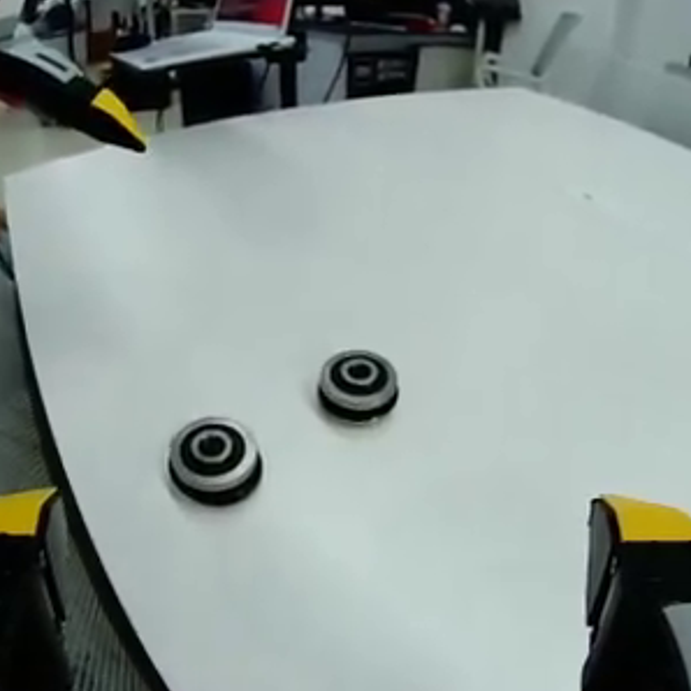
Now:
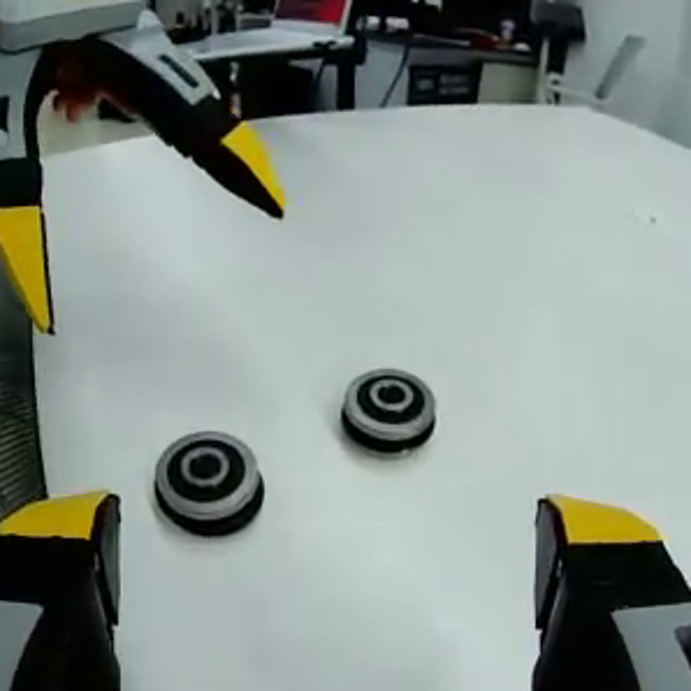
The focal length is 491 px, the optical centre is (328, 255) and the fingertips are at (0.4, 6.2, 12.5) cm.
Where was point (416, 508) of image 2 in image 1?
[390, 470]
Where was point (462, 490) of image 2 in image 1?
[430, 452]
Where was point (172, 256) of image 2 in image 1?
[138, 262]
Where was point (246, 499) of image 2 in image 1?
[249, 472]
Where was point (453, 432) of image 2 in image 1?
[417, 402]
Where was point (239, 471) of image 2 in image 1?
[241, 448]
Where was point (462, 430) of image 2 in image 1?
[426, 400]
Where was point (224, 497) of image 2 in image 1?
[230, 470]
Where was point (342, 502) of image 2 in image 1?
[326, 468]
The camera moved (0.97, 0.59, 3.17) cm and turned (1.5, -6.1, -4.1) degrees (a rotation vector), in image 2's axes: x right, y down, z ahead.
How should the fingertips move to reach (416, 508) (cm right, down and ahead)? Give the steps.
Match in image 1: (390, 470)
Lens distortion: too large to triangulate
Depth by eye ~ 18.3 cm
Right of the camera ~ 3.6 cm
Down from the camera ~ 10.5 cm
Offset = (right, down, depth) - fingertips = (3.6, 10.5, 18.3) - (0.4, 6.2, 12.5) = (3.2, 4.3, 5.8) cm
Is that point where the fingertips would close? no
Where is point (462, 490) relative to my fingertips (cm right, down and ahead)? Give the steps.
Match in image 1: (430, 452)
Lens distortion: too large to triangulate
Depth by eye ~ 19.1 cm
Right of the camera ~ 5.8 cm
Down from the camera ~ 10.2 cm
Offset = (right, down, depth) - fingertips = (5.8, 10.2, 19.1) - (0.4, 6.2, 12.5) = (5.4, 4.0, 6.6) cm
Is that point where the fingertips would close? no
